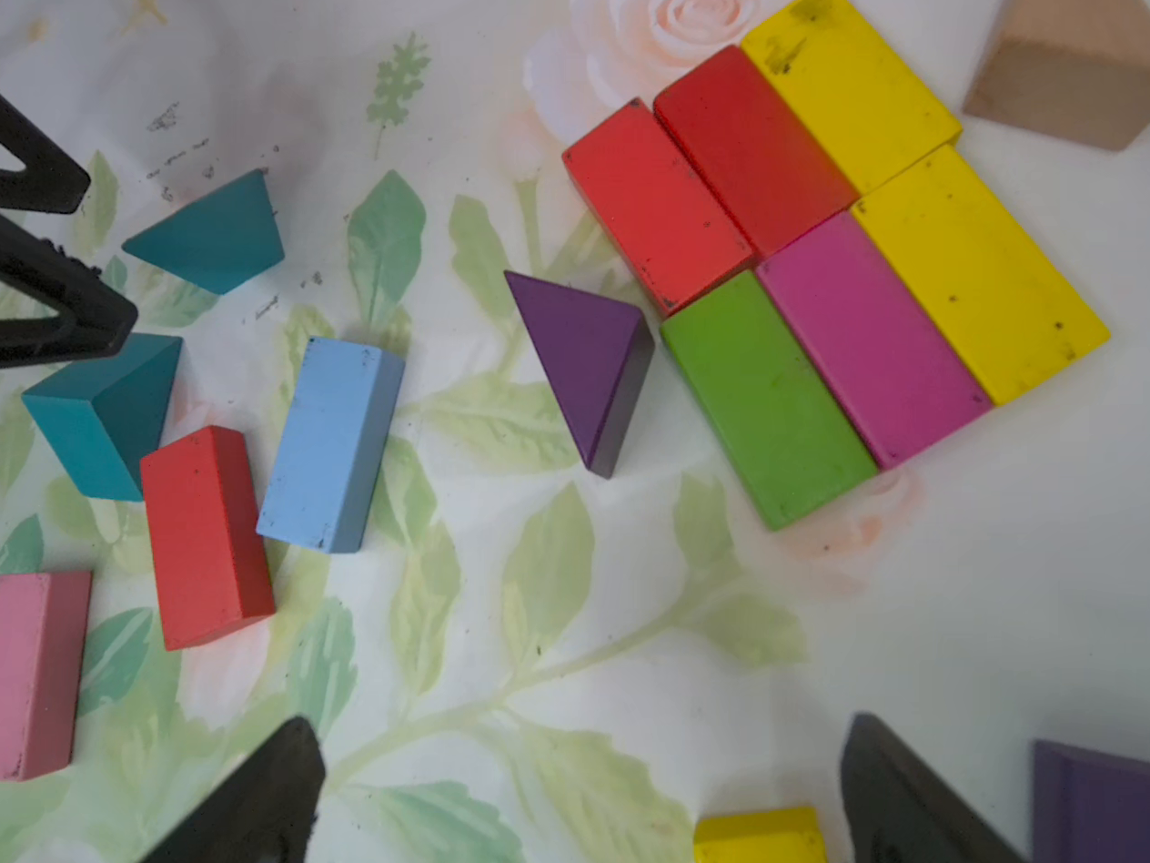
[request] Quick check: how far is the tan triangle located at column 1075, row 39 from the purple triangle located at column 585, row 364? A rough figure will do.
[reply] About 14 cm
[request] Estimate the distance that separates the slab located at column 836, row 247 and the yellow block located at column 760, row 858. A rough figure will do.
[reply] About 14 cm
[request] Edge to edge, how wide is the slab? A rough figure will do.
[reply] About 3 cm
